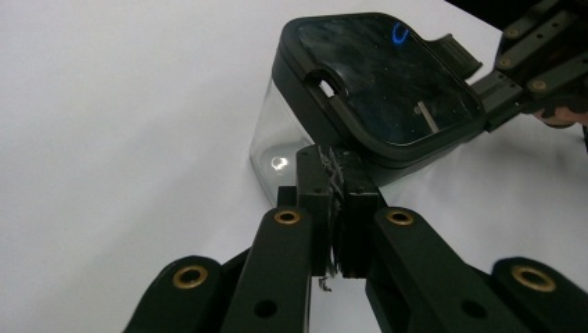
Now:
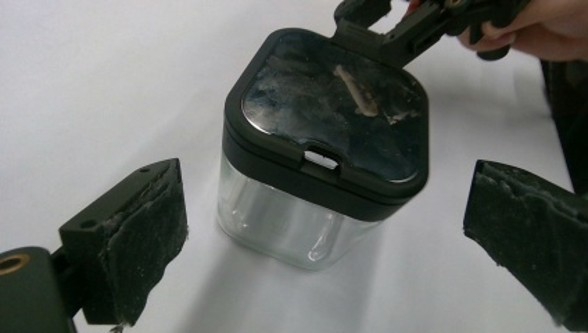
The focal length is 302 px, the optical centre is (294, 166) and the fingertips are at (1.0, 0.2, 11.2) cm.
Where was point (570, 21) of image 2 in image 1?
out of view
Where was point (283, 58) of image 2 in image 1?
[364, 25]
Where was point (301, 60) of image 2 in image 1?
[378, 34]
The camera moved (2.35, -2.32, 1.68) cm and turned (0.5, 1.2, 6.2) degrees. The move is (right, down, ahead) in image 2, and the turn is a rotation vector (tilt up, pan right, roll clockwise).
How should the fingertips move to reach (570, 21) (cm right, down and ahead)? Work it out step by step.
Same point in image 1: out of view, so can't triangulate
Depth by eye ≈ 18.7 cm
Right of the camera ≈ 17.2 cm
Down from the camera ≈ -9.1 cm
Offset = (right, down, depth) - fingertips = (17.2, -9.1, 18.7) - (1.0, 0.2, 11.2) = (16.2, -9.3, 7.5) cm
Between the fingers? no
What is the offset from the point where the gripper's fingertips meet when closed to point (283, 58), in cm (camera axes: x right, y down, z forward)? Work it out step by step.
Same point in image 1: (364, 25)
Lens distortion: small
Corrected for the turn = (364, 25) rotated by (-0.5, -1.2, -6.2) degrees = (342, 22)
Disparity in x = 342 - 283 = 59 px
Pixels from centre = 342 - 294 = 48 px
Depth = (focal length * move right - pixels from centre * move ahead) / disparity = (302 * 2.35 - 48 * 1.68) / 59 = (709.7 - 80.64) / 59 = 629.06 / 59 = 10.7 cm
Right of the camera = (x - centre x) * depth / focal length = (283 - 294) * 10.7 / 302 = -0.4 cm
Down from the camera = (y - centre y) * depth / focal length = (58 - 166) * 10.7 / 302 = -3.8 cm
Offset = (right, down, depth) - fingertips = (-0.4, -3.8, 10.7) - (1.0, 0.2, 11.2) = (-1.4, -4.0, -0.5) cm
Between the fingers? no
